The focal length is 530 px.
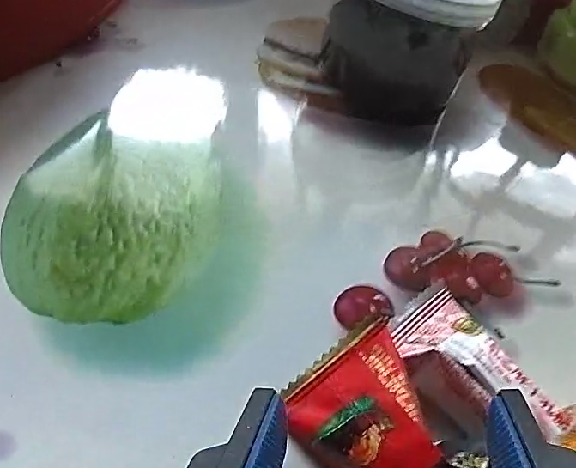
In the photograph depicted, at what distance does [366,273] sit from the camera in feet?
0.548

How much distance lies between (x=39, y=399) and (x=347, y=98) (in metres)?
0.168

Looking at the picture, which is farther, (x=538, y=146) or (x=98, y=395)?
(x=538, y=146)

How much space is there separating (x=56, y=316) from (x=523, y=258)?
16.1cm

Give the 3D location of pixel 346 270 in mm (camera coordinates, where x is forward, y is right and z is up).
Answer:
(166, 18, -12)

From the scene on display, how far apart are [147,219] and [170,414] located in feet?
0.210

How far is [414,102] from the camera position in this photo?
223mm

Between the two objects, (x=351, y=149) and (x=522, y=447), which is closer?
(x=522, y=447)

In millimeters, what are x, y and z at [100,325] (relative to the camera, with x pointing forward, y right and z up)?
(142, -54, -25)

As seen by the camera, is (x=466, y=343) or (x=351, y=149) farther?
(x=351, y=149)

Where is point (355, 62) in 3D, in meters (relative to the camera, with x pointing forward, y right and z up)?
(0.215, 0.027, 0.073)

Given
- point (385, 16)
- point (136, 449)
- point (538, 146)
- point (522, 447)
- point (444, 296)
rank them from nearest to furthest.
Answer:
1. point (522, 447)
2. point (136, 449)
3. point (444, 296)
4. point (385, 16)
5. point (538, 146)

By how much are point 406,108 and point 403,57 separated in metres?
0.025

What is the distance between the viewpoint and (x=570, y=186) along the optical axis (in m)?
0.216

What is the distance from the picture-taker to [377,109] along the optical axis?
0.221 meters

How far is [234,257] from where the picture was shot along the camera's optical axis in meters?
0.163

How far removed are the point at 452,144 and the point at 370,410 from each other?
134 millimetres

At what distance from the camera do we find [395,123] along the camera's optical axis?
0.218m

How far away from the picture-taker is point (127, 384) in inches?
5.23

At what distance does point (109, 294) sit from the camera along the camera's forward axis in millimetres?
148

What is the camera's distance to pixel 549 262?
0.184 m

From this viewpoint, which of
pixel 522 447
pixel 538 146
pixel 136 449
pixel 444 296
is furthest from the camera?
pixel 538 146
